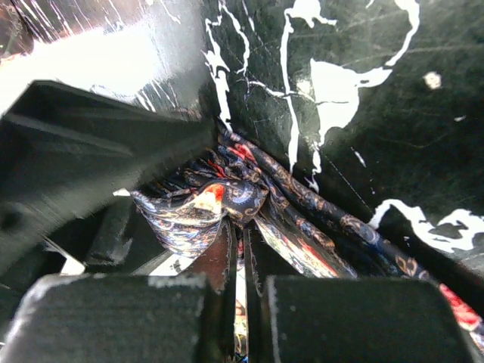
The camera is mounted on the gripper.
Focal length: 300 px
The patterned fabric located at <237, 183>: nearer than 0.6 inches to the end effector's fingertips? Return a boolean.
False
